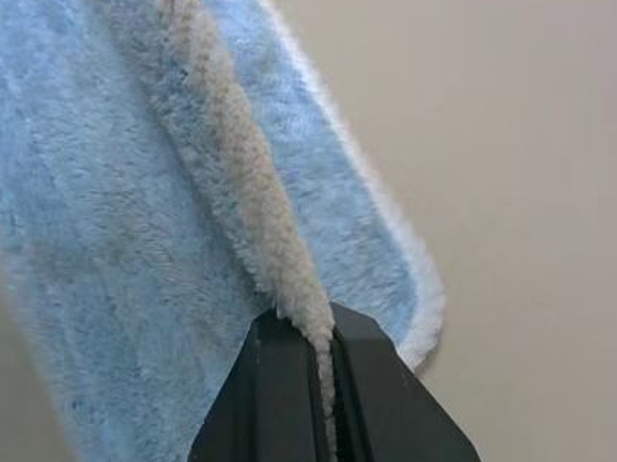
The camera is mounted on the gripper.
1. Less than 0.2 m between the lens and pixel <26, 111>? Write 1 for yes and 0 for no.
1
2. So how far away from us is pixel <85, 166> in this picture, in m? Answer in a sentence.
The camera sees pixel <85, 166> at a depth of 0.112 m.
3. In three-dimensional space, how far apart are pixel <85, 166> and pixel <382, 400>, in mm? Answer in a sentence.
Going straight from pixel <85, 166> to pixel <382, 400> covers 76 mm.
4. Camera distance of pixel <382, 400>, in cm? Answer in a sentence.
Along the camera's viewing axis, pixel <382, 400> is 6.8 cm out.
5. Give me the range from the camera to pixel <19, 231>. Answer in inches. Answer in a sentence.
The depth of pixel <19, 231> is 4.5 in.
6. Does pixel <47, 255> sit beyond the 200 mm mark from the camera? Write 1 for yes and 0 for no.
0
